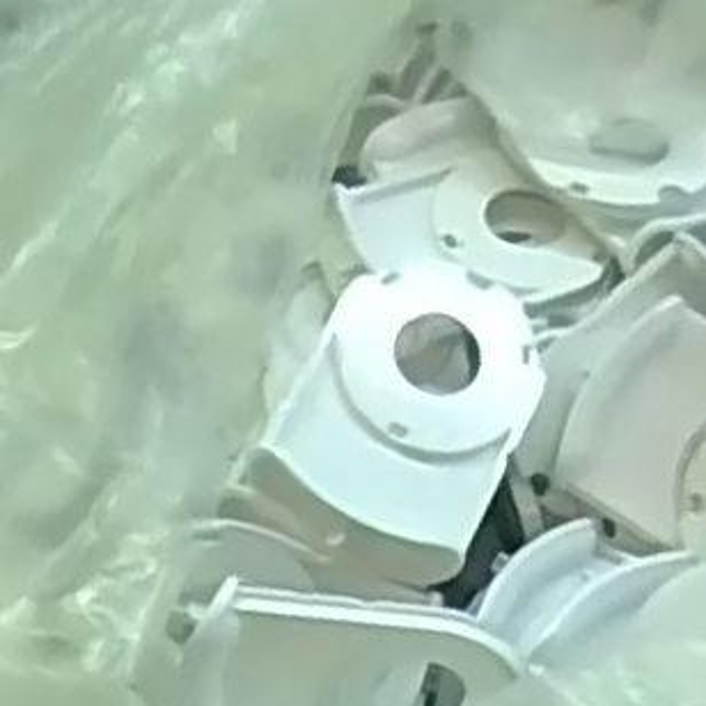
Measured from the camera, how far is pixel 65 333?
0.381 m

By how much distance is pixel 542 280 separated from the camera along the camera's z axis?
1.399 feet

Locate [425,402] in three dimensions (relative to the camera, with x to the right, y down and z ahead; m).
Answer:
(0.019, 0.013, 0.391)

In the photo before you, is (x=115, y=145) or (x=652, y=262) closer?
(x=115, y=145)

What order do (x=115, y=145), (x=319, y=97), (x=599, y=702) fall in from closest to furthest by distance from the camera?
(x=599, y=702) → (x=115, y=145) → (x=319, y=97)

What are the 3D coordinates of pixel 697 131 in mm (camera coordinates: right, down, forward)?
(97, -62, 427)

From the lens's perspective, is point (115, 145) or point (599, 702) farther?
point (115, 145)

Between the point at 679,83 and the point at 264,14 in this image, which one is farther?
the point at 679,83

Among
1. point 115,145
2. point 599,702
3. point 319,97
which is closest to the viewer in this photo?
point 599,702

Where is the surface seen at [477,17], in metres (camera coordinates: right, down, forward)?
(0.038, -0.101, 0.461)

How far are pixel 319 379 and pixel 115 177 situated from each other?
0.237ft

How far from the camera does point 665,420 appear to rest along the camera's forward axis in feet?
1.311

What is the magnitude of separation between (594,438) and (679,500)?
0.028 meters

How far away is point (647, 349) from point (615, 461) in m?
0.031

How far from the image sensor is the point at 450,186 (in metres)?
0.445

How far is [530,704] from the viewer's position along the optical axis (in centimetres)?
32.0

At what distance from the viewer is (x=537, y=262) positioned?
0.429m

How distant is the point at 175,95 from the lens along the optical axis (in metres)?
0.366

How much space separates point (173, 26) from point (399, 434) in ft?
0.374

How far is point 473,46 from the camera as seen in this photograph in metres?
0.453

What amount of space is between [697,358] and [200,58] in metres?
0.150

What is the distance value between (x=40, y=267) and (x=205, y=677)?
0.339 feet

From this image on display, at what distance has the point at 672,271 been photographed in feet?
1.364
